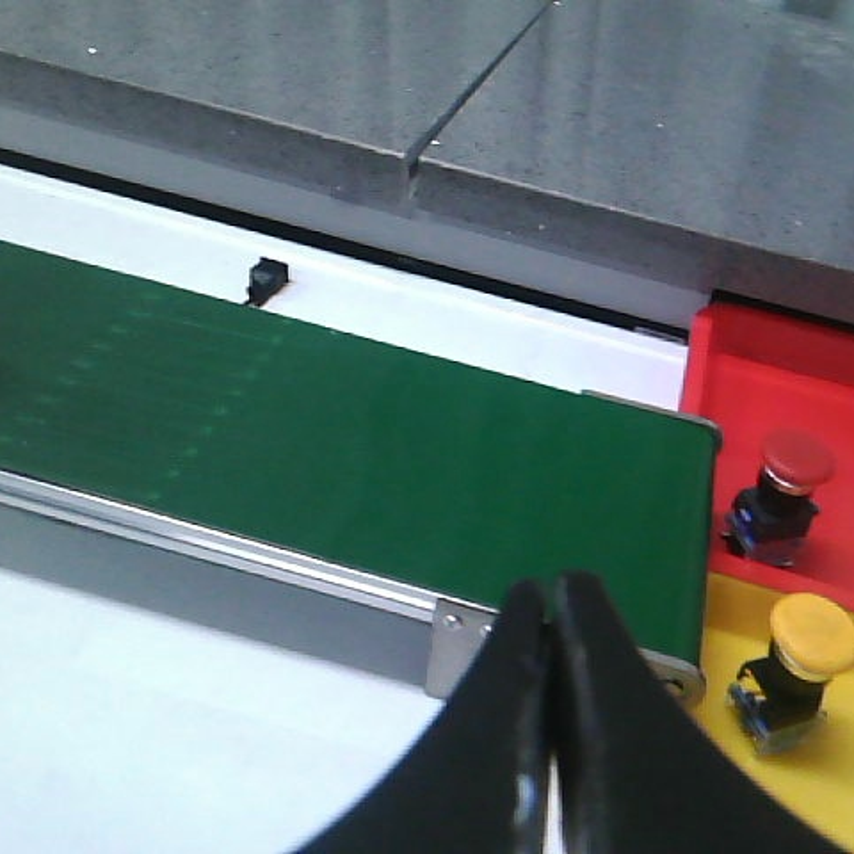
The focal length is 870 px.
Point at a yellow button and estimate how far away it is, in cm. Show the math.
Pixel: (812, 630)
Edges: (791, 595), (834, 673)
Apparent size = √((834 − 791)² + (673 − 595)²) = 89 px
Physical size ≈ 3.6 cm
Distance from the camera = focal length × physical size ÷ apparent size = 870 × 3.6 ÷ 89 = 35.2 cm
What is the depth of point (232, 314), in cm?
47.5
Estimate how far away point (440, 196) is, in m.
0.602
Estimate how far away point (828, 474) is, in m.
0.442
